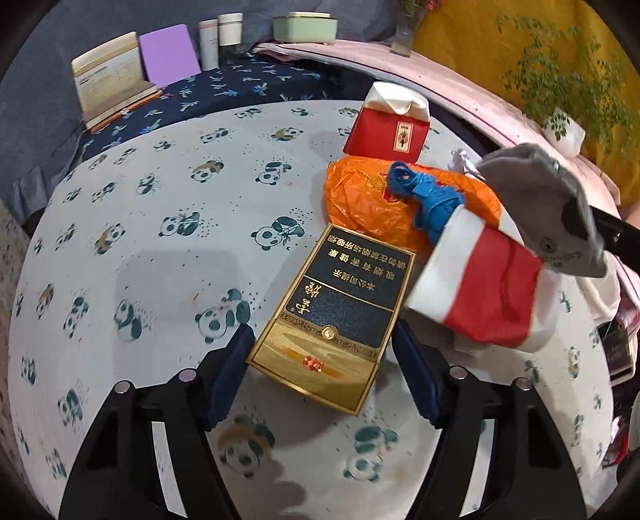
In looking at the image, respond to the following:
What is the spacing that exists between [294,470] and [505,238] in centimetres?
17.5

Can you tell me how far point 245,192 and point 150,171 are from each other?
13.2 cm

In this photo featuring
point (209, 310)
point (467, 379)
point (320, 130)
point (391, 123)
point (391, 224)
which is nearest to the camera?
point (467, 379)

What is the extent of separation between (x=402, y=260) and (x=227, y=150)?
21.4 centimetres

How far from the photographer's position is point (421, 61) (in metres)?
0.737

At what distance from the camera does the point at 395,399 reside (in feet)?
0.392

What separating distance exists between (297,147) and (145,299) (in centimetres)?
20.3

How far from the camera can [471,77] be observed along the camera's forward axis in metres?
0.724

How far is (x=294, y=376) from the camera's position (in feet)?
0.321

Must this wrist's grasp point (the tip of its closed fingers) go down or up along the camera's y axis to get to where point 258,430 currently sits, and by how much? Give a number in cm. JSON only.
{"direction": "down", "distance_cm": 5.5}

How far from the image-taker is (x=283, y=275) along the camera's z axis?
156 mm

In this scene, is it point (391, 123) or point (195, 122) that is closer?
point (391, 123)

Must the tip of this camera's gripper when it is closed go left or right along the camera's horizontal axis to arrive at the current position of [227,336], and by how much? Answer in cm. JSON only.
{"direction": "left", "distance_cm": 5.4}

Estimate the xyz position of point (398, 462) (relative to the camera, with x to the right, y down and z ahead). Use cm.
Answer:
(4.3, 11.3, 9.8)

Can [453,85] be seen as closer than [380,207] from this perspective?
No

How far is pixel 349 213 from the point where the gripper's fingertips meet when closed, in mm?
78

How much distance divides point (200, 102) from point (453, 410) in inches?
22.52

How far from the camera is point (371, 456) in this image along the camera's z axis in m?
0.100

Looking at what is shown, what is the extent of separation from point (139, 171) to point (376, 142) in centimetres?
25.7

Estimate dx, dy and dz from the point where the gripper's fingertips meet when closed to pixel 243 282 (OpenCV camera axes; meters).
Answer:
(-0.049, -0.020, 0.020)

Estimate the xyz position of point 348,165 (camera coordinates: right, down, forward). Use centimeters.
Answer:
(2.1, -7.4, 18.3)

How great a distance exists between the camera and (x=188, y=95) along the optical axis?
411mm

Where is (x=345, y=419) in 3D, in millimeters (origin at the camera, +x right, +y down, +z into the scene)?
(13, 86, 112)

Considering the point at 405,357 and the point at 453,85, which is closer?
the point at 405,357

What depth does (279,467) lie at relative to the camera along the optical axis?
93 mm

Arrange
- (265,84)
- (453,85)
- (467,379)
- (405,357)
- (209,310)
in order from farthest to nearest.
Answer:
(453,85) > (265,84) > (209,310) > (405,357) > (467,379)

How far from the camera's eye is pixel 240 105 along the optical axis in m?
0.442
